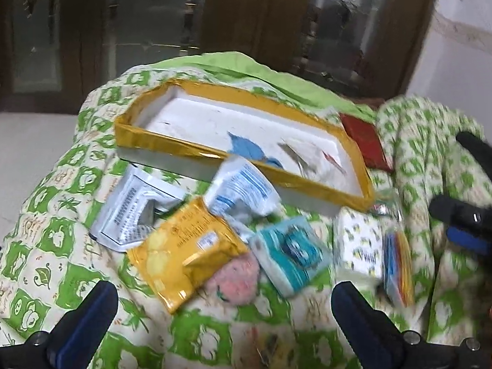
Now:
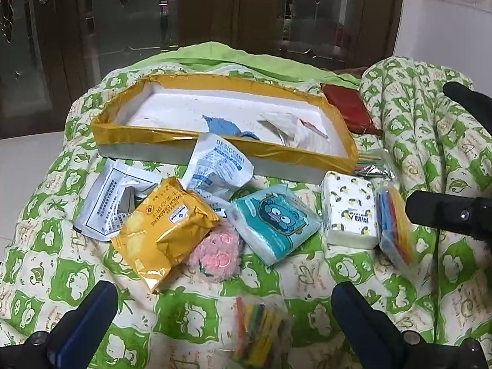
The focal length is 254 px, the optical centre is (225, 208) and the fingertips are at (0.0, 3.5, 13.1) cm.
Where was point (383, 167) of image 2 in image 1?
[392, 207]
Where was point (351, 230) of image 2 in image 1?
[360, 269]
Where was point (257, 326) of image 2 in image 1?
[268, 354]
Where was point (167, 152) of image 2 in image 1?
[189, 165]
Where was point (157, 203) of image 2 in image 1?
[184, 225]
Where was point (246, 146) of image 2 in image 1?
[271, 174]
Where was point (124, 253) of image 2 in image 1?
[140, 268]
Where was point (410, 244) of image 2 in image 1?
[410, 286]
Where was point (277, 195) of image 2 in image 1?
[298, 228]
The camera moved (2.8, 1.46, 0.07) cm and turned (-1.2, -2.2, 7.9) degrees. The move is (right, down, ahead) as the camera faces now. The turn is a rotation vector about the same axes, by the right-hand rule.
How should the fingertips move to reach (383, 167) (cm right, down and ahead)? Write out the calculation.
In image 1: (392, 207)
Lens distortion: too large to triangulate
Estimated depth ≈ 27.4 cm
Right of the camera ≈ 20.0 cm
Down from the camera ≈ -5.3 cm
From the fingertips = (right, down, depth) - fingertips = (20.0, -5.3, 27.4) - (0.0, 3.5, 13.1) = (20.0, -8.8, 14.3) cm
Between the fingers? no
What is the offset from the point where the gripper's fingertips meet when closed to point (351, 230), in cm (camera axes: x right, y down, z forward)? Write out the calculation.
In image 1: (360, 269)
Lens distortion: too large to triangulate
Estimated depth ≈ 19.9 cm
Right of the camera ≈ 10.9 cm
Down from the camera ≈ 1.9 cm
From the fingertips = (right, down, depth) - fingertips = (10.9, 1.9, 19.9) - (0.0, 3.5, 13.1) = (10.9, -1.6, 6.8) cm
Between the fingers? no
